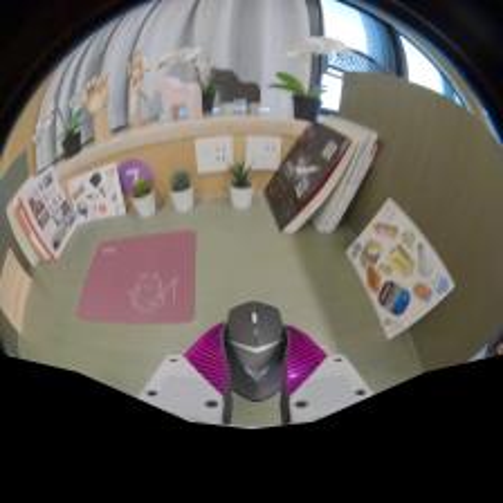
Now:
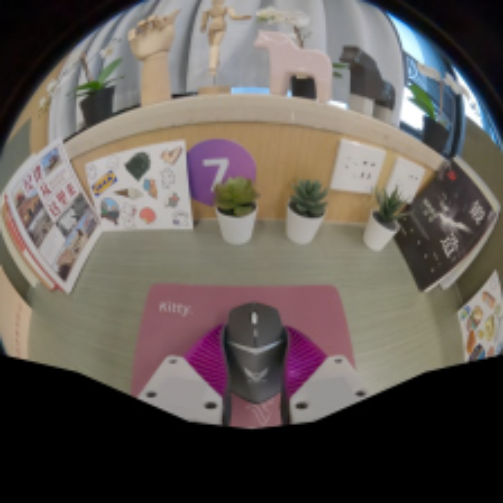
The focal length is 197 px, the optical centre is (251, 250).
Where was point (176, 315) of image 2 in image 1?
[108, 253]
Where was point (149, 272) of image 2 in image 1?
[100, 237]
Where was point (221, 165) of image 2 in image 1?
[135, 172]
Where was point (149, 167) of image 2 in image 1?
[100, 180]
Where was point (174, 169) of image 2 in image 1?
[112, 179]
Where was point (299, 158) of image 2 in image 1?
[174, 159]
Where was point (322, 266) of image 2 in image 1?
[191, 220]
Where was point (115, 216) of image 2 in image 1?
[85, 212]
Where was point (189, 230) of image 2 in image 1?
[123, 213]
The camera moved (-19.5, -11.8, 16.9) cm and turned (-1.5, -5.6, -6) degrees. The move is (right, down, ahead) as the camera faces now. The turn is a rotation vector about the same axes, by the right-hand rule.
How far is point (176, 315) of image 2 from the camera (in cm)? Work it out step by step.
In image 1: (108, 253)
Lens distortion: too large to triangulate
Depth by eye ≈ 22.2 cm
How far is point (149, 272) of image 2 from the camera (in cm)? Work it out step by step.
In image 1: (100, 237)
Lens distortion: too large to triangulate
Depth by eye ≈ 26.4 cm
